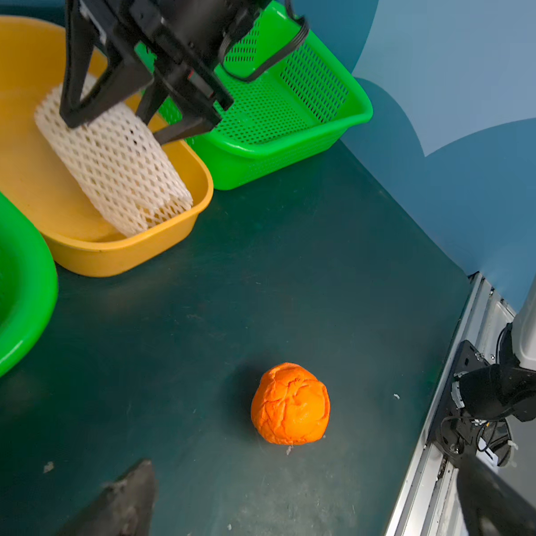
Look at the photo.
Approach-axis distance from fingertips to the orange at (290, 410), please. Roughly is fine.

5 inches.

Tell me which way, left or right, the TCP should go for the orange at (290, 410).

Left.

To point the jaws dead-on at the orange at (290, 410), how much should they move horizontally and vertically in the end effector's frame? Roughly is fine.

1 inch left / 4 inches down.

